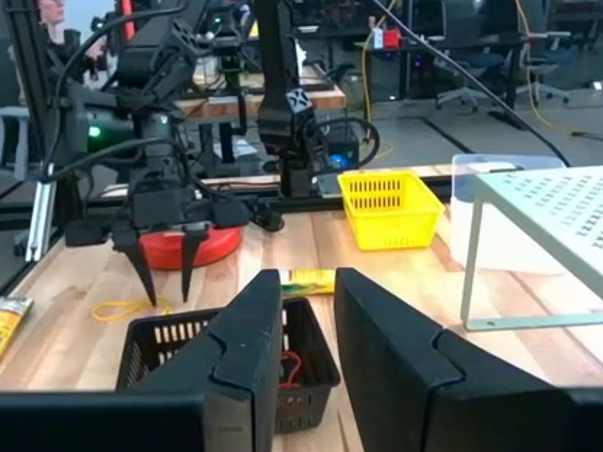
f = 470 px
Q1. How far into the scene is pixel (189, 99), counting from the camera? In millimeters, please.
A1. Its depth is about 1593 mm.

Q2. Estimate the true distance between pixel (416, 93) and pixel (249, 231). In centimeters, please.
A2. That's roughly 419.5 cm.

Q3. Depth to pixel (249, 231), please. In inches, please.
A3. That's 26.7 in.

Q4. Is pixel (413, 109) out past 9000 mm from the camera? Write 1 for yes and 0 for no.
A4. 0

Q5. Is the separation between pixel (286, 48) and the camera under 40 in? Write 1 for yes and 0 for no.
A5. 1

